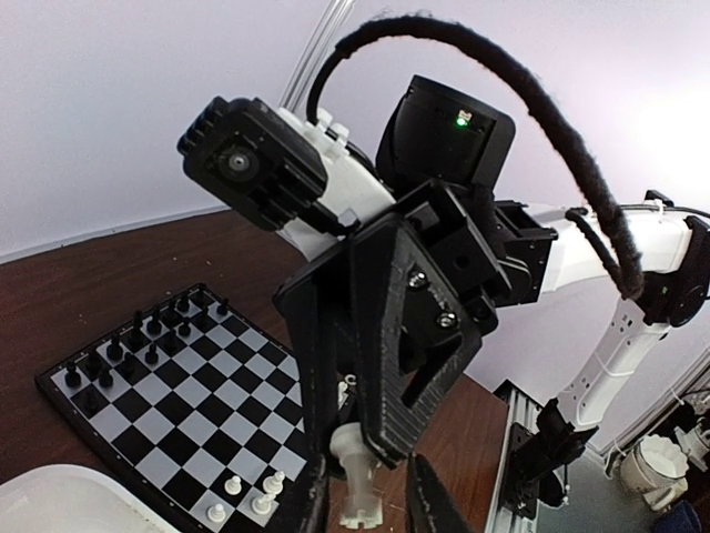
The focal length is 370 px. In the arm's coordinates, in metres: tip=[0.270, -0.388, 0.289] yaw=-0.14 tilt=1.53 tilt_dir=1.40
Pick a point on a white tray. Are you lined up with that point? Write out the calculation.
White tray: pixel (97, 510)
Where the gripper would land, going straight down: (369, 471)
Offset right in the picture ≈ -0.119 m
Offset up in the picture ≈ 0.036 m (measured in the arm's xy plane; from this camera angle, the point appears below the landing spot)
Picture right, in the arm's axes = (cos(yaw), sin(yaw)) = (cos(-0.14), sin(-0.14)) = (0.990, -0.140)
Picture up, in the arm's axes = (-sin(yaw), cos(yaw)) = (0.140, 0.990)
Move = offset right · picture right + offset up · picture up = -0.119 · (0.990, -0.140) + 0.036 · (0.140, 0.990) = (-0.113, 0.052) m
New position = tip + move = (0.270, -0.388) + (-0.113, 0.052) = (0.157, -0.336) m
Length of the move = √((-0.113)² + 0.052²) = 0.124 m
Lined up (within 0.02 m)? 0.124 ≥ 0.02, so no
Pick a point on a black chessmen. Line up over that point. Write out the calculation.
Black chessmen: pixel (72, 378)
Where the gripper would land, going straight down: (369, 471)
Offset right in the picture ≈ -0.206 m
Offset up in the picture ≈ 0.145 m
Picture right, in the arm's axes = (cos(yaw), sin(yaw)) = (cos(-0.14), sin(-0.14)) = (0.990, -0.140)
Picture up, in the arm's axes = (-sin(yaw), cos(yaw)) = (0.140, 0.990)
Move = offset right · picture right + offset up · picture up = -0.206 · (0.990, -0.140) + 0.145 · (0.140, 0.990) = (-0.184, 0.172) m
New position = tip + move = (0.270, -0.388) + (-0.184, 0.172) = (0.086, -0.216) m
Length of the move = √((-0.184)² + 0.172²) = 0.252 m
Lined up before moving (within 0.02 m)? 0.252 ≥ 0.02, so no
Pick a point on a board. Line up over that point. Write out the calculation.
Board: pixel (201, 416)
Where the gripper would land, going straight down: (369, 471)
Offset right in the picture ≈ -0.069 m
Offset up in the picture ≈ 0.180 m
Picture right, in the arm's axes = (cos(yaw), sin(yaw)) = (cos(-0.14), sin(-0.14)) = (0.990, -0.140)
Picture up, in the arm's axes = (-sin(yaw), cos(yaw)) = (0.140, 0.990)
Move = offset right · picture right + offset up · picture up = -0.069 · (0.990, -0.140) + 0.180 · (0.140, 0.990) = (-0.043, 0.188) m
New position = tip + move = (0.270, -0.388) + (-0.043, 0.188) = (0.227, -0.200) m
Length of the move = √((-0.043)² + 0.188²) = 0.193 m
Lined up before moving (within 0.02 m)? 0.193 ≥ 0.02, so no
